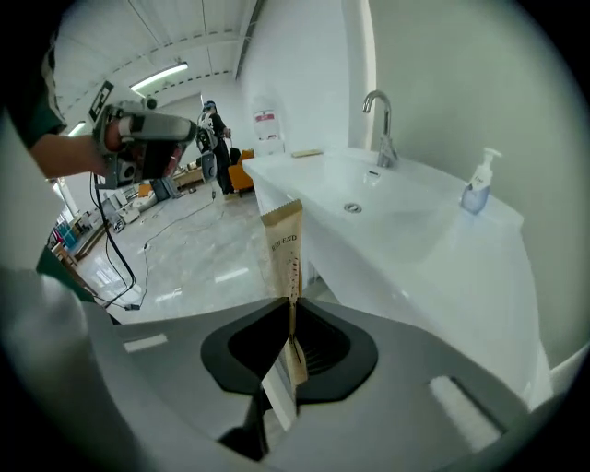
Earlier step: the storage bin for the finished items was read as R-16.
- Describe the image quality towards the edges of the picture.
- Dark corners with fisheye distortion
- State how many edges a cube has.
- A cube has 12 edges.
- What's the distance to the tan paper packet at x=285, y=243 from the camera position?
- 12.3 cm
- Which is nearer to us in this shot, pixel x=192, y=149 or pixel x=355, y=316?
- Pixel x=355, y=316
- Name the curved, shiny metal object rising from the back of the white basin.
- It is a tap.
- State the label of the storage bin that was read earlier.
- The storage bin label was R-16.
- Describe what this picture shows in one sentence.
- A gripper holds a slim tan packet next to a white washbasin with a chrome tap and a pump bottle, while a person stands in the room behind.
